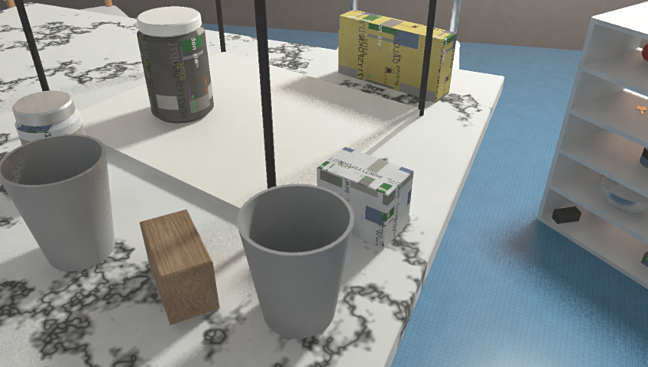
1. Find the real distance, not the image one, between pixel (392, 181) and the cup @ (66, 205). (in centimetres)
Around 28.5 cm.
2. I want to know how far the box @ (394, 53) is from the camera. (in centimetres)
Around 80.8 cm.
3. How far is the cup @ (66, 205) from me, looking through this camera in centimetres?
Around 45.9 cm.
4. Could you estimate how far pixel (321, 292) is from the camera in centimetres?
Around 41.2 cm.
5. Let me know how far beyond pixel (242, 306) pixel (591, 356) sits along the viewing direction. (in centimetres)
Around 96.5 cm.
6. Let me know the depth of the block @ (179, 266). (in centimetres)
Around 43.4 cm.
